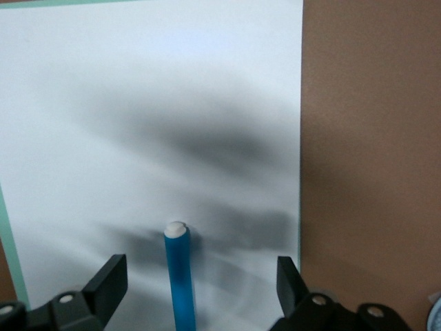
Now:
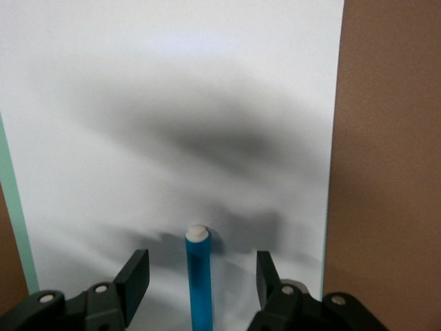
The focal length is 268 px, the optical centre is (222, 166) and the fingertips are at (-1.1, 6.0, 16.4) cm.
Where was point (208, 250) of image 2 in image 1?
[187, 245]
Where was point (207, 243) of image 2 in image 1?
[185, 239]
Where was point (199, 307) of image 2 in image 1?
[181, 299]
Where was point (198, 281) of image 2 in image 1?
[178, 276]
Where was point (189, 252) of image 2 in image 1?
[168, 248]
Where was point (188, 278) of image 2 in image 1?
[168, 273]
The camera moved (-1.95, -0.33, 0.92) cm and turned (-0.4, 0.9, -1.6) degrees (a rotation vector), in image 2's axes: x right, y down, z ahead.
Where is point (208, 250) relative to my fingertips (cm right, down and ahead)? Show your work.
Same point in image 1: (187, 245)
Lens distortion: small
Without the rotation = (187, 245) rotated by (0.4, -0.9, 1.6) degrees = (181, 242)
Disparity in x = 181 - 208 = -27 px
Pixels from centre = 181 - 222 = -41 px
Depth = (focal length · move right - pixels from centre · move ahead) / disparity = (268 · (-1.95) - (-41) · 0.92) / (-27) = (-522.6 - (-37.72)) / (-27) = -484.88 / (-27) = 18.0 cm
Right of the camera = (x - centre x) · depth / focal length = (208 - 222) · 18.0 / 268 = -0.9 cm
Down from the camera = (y - centre y) · depth / focal length = (250 - 166) · 18.0 / 268 = 5.6 cm
From the fingertips = (right, down, depth) - fingertips = (-0.9, 5.6, 18.0) - (-1.1, 6.0, 16.4) = (0.2, -0.4, 1.6) cm
Between the fingers? no
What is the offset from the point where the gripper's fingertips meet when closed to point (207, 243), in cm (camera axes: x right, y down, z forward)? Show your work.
Same point in image 1: (185, 239)
Lens distortion: small
Without the rotation = (185, 239) rotated by (0.4, -0.9, 1.6) degrees = (179, 236)
Disparity in x = 179 - 207 = -28 px
Pixels from centre = 179 - 222 = -43 px
Depth = (focal length · move right - pixels from centre · move ahead) / disparity = (268 · (-1.95) - (-43) · 0.92) / (-28) = (-522.6 - (-39.56)) / (-28) = -483.04 / (-28) = 17.3 cm
Right of the camera = (x - centre x) · depth / focal length = (207 - 222) · 17.3 / 268 = -1.0 cm
Down from the camera = (y - centre y) · depth / focal length = (243 - 166) · 17.3 / 268 = 5.0 cm
From the fingertips = (right, down, depth) - fingertips = (-1.0, 5.0, 17.3) - (-1.1, 6.0, 16.4) = (0.1, -1.0, 0.9) cm
Between the fingers? maybe
